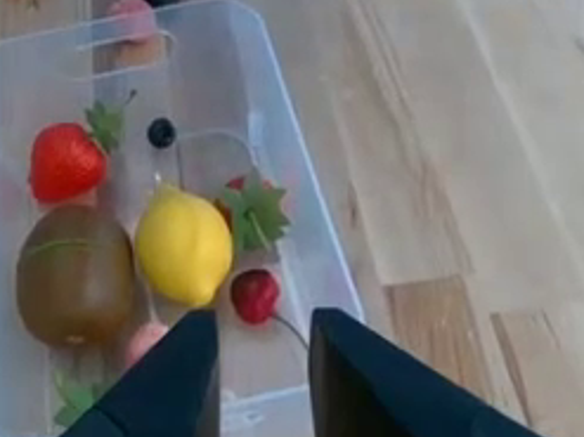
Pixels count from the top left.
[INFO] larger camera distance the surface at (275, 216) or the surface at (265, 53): the surface at (265, 53)
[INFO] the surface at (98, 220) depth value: 33.5 cm
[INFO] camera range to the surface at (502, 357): 35.4 cm
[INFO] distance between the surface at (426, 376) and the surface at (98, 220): 27.1 cm
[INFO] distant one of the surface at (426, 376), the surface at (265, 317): the surface at (265, 317)
